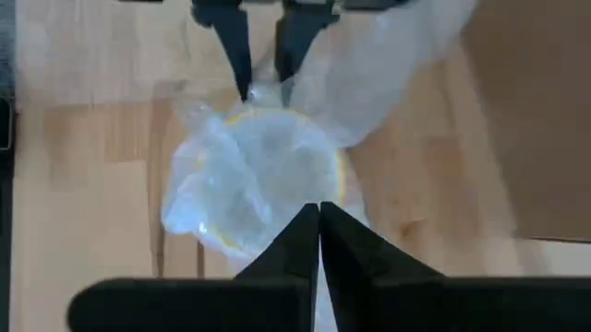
**Question:** Need depth of the spot at (x=479, y=263) from the camera. I need it in meters.
**Answer:** about 0.282 m

**Question:** The spot at (x=492, y=284) and the spot at (x=330, y=280): how much farther off is the second one (meters)?
**Answer:** about 0.055 m

**Question:** Kindly provide the distance between the spot at (x=330, y=280) and the spot at (x=472, y=119). I need it in meters.
**Answer:** about 0.290 m

**Question:** the camera and the spot at (x=472, y=119) less than 0.46 m apart? True or false?
**Answer:** true

**Question:** I'm wondering how far the spot at (x=135, y=222) is from the spot at (x=492, y=284). I need it in meters.
**Answer:** about 0.253 m

**Question:** Which sits further from the lens, the spot at (x=135, y=222) or the spot at (x=369, y=80)?
**Answer:** the spot at (x=369, y=80)

